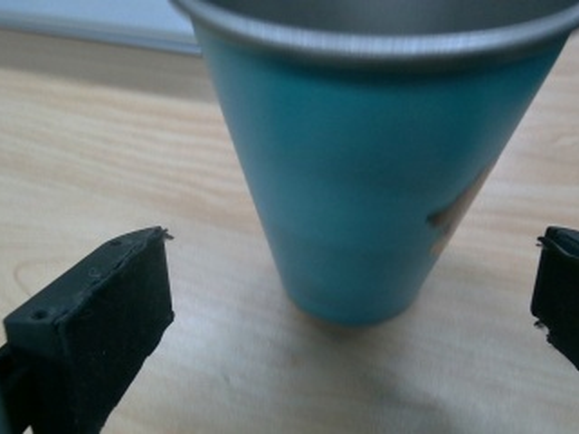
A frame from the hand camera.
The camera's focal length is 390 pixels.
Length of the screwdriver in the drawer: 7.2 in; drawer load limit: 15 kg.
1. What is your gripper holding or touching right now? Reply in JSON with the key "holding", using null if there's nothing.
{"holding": null}
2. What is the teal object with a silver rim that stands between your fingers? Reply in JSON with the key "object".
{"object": "cup"}
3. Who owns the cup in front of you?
Can't tell from the photo.
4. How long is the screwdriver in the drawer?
7.2 in
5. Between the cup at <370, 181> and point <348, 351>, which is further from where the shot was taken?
point <348, 351>
